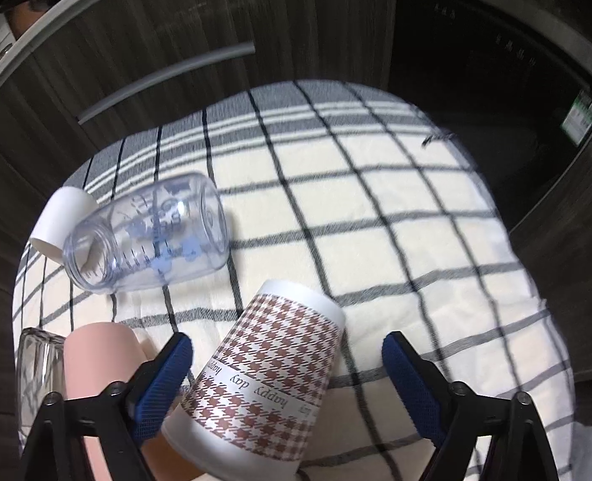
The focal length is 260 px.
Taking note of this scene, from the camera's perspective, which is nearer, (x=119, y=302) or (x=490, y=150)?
(x=119, y=302)

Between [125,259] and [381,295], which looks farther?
[381,295]

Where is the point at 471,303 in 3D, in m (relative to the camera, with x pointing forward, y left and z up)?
(0.154, -0.130, -0.043)

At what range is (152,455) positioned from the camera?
75 millimetres

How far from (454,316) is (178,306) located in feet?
0.656

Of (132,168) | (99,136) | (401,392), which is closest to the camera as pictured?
(401,392)

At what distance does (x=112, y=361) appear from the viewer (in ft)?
0.345

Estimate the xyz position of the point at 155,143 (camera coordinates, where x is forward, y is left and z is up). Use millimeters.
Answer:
(272, 173, 126)

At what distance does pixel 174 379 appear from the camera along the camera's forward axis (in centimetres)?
8.6

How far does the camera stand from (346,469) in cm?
11.0

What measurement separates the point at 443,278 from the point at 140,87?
839 millimetres

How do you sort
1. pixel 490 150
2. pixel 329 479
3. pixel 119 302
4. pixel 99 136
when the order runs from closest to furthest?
1. pixel 329 479
2. pixel 119 302
3. pixel 490 150
4. pixel 99 136

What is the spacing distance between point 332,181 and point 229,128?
13.8 cm

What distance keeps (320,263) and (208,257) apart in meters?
0.076

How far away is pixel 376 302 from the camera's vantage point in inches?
6.41

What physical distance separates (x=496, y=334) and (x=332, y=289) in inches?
5.28

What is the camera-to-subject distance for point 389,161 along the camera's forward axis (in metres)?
0.222

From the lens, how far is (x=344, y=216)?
197mm

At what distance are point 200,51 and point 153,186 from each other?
66.1 cm

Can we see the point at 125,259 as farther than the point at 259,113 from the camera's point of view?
No

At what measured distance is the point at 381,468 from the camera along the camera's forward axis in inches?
4.21

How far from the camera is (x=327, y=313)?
0.118 m

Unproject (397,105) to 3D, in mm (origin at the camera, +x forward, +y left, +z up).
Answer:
(268, -124, 167)
